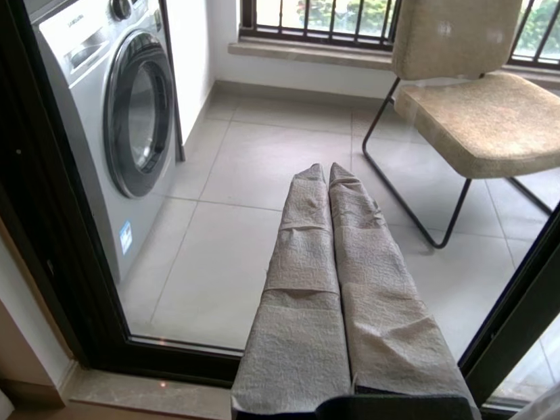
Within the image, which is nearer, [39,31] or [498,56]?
[39,31]

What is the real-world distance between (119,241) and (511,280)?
1.05 metres

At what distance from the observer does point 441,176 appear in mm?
1923

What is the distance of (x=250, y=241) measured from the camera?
163.2 centimetres

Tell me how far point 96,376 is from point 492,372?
100.8 centimetres

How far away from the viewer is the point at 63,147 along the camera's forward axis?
2.574 ft

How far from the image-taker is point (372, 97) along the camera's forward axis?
7.455ft

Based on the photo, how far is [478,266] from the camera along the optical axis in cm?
158.7

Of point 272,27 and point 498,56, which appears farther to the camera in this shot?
point 272,27

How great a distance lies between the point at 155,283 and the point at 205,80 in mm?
1082

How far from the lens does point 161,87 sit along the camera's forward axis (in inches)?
57.91

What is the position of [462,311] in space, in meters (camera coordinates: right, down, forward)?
(0.617, 0.342, 1.450)

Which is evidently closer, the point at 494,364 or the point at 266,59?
the point at 494,364

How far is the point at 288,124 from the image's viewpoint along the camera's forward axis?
85.13 inches

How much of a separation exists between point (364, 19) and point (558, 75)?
3.199 ft

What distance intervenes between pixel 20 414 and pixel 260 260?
0.81m

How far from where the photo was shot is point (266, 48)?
217.5cm

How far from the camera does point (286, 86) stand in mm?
2290

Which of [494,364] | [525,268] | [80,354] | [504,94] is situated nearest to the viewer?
[525,268]

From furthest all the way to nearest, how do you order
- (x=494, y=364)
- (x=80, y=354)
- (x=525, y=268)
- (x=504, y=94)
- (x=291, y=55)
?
1. (x=291, y=55)
2. (x=504, y=94)
3. (x=80, y=354)
4. (x=494, y=364)
5. (x=525, y=268)

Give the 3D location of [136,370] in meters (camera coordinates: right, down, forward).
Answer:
(-0.392, 0.449, 1.237)

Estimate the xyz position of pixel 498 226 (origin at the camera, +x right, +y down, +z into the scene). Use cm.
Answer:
(88.0, 7.1, 172.9)

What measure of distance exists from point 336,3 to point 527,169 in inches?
48.66
